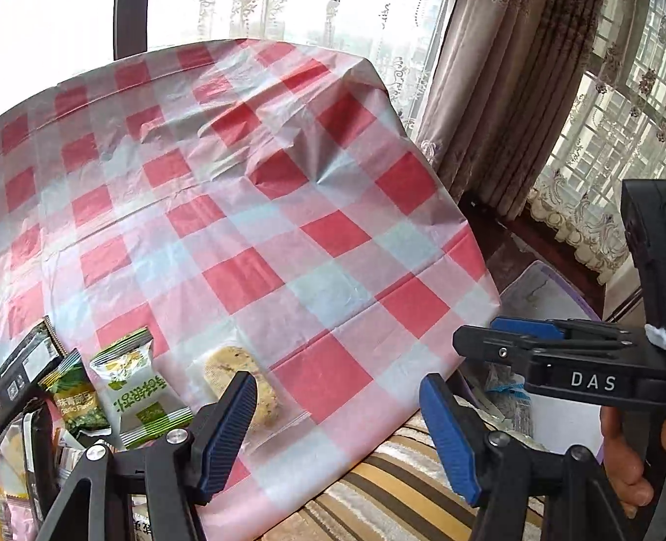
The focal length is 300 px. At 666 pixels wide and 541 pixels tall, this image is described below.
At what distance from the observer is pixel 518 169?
4.342 feet

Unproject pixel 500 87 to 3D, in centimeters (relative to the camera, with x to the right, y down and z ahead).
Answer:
(60.1, -68.9, 83.3)

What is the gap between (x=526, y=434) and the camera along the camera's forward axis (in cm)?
30.2

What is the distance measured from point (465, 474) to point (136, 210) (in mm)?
377

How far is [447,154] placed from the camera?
1.04 metres

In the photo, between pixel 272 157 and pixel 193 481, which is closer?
pixel 193 481

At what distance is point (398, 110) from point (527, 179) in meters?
0.81

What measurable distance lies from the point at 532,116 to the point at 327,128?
140.0 cm

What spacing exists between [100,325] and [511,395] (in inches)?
19.48

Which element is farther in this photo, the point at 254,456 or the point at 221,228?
the point at 221,228

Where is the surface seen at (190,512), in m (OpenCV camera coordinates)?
(-0.031, 0.051, 0.044)

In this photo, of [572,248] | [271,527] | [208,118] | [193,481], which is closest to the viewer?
[193,481]

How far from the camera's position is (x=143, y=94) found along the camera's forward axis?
1.152ft

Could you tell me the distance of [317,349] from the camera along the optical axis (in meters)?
0.23

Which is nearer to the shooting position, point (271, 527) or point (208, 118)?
point (271, 527)

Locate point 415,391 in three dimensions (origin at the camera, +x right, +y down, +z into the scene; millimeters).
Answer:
(63, 92, 212)

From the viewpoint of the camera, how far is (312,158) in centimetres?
34.9

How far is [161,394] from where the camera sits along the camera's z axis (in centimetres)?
16.5

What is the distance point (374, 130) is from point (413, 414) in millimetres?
297

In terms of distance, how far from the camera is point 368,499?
0.424ft

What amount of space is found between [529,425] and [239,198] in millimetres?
481

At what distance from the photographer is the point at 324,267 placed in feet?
0.93

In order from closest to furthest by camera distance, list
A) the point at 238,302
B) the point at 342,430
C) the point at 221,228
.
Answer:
the point at 342,430 < the point at 238,302 < the point at 221,228
